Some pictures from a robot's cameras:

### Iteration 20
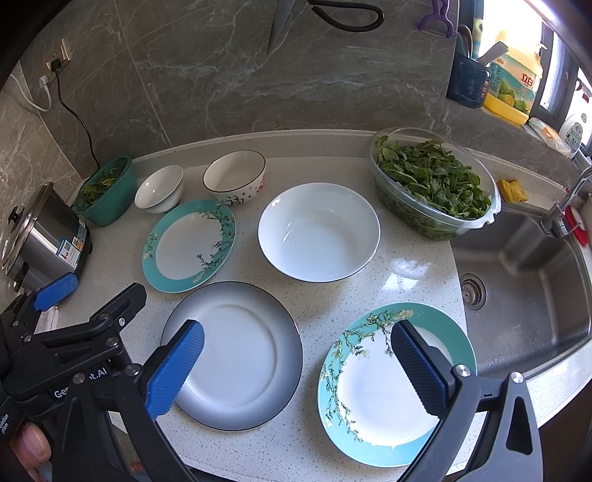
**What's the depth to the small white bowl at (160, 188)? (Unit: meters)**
0.415 metres, roughly.

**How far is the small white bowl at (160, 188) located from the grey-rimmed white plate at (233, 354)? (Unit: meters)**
About 0.377 metres, straight-line.

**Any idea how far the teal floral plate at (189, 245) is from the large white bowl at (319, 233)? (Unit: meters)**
Close to 0.222 metres.

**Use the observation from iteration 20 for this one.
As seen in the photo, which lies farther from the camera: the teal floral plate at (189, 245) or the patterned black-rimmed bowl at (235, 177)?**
The patterned black-rimmed bowl.

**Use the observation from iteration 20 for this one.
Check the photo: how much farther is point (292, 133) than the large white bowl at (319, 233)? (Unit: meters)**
0.075 metres behind.


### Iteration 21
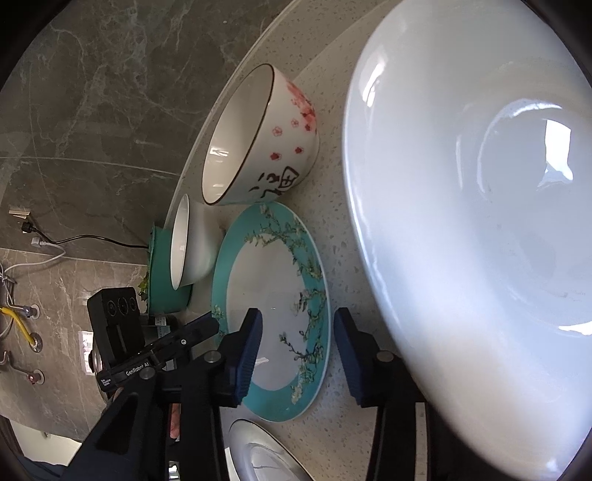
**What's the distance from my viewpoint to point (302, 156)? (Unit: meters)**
Looks like 0.134 metres.

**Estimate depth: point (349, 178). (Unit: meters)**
That's 0.062 metres.

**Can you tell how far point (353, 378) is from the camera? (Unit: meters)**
That's 0.071 metres.

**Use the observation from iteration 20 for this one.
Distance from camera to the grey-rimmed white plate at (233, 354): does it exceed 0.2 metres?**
Yes.

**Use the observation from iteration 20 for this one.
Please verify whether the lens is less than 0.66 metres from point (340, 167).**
Yes.


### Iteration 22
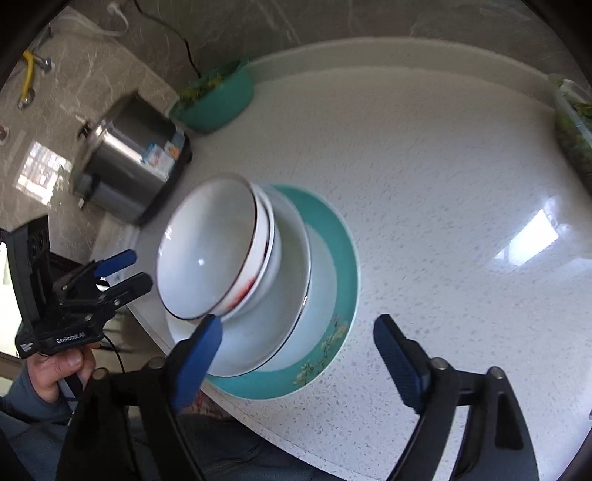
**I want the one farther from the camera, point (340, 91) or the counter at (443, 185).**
Probably point (340, 91).

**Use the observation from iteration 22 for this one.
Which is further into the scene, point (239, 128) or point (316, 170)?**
The more distant is point (239, 128).

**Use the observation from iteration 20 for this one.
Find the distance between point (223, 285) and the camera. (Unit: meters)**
I'd estimate 0.313 metres.

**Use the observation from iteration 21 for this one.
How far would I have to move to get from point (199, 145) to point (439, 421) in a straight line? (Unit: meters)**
Approximately 0.376 metres.

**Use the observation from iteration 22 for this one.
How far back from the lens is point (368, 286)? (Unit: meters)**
0.215 metres.

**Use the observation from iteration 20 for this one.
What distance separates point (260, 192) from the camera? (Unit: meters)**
I'd say 0.413 metres.

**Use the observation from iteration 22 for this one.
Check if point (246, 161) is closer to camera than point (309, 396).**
No.

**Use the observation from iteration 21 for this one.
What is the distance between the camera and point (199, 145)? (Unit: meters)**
I'd say 0.291 metres.

